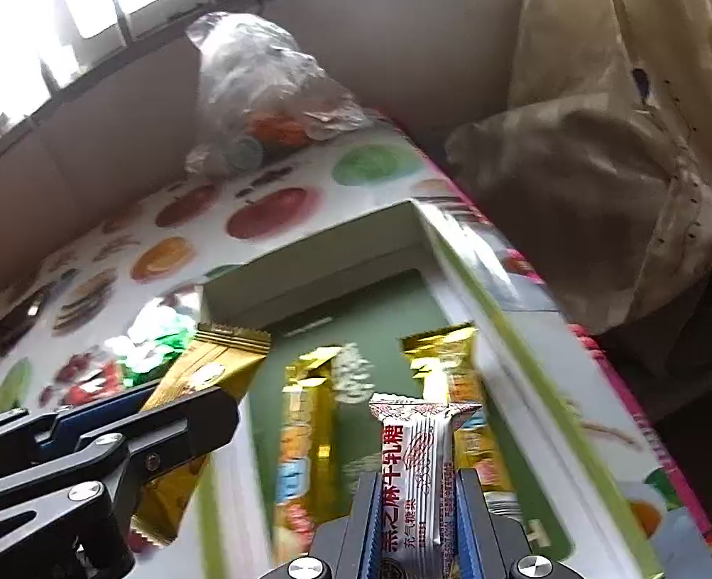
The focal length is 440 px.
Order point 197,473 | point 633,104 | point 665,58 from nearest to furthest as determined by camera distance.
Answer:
point 197,473 < point 665,58 < point 633,104

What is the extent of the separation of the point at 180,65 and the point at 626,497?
67.0 cm

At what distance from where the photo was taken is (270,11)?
51.5cm

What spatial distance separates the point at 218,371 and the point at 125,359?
0.182 metres

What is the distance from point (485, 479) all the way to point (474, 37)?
0.639 m

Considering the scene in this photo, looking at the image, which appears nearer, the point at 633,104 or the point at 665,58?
the point at 665,58

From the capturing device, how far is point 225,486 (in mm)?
194

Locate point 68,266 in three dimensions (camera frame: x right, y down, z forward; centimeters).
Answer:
(-40.0, -5.2, 51.4)

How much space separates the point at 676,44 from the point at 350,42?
423 millimetres

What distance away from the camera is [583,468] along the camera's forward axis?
130 mm

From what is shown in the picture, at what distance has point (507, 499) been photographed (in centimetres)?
13.3

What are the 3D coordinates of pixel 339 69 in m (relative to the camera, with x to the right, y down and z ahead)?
(-0.032, -0.319, 0.575)

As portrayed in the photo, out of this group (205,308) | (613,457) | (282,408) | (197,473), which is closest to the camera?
(197,473)

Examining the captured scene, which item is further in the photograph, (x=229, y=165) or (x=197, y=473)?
(x=229, y=165)

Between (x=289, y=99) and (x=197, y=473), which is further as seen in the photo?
(x=289, y=99)

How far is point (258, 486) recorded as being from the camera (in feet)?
0.624

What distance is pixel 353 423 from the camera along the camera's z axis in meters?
0.201

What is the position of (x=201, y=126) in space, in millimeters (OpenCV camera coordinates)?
(-191, -205, 488)

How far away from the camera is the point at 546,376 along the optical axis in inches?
5.99

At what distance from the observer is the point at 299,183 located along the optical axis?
436mm

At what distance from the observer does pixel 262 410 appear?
22.4 centimetres

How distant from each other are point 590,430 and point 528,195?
1.415 feet

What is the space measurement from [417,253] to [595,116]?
36.2cm
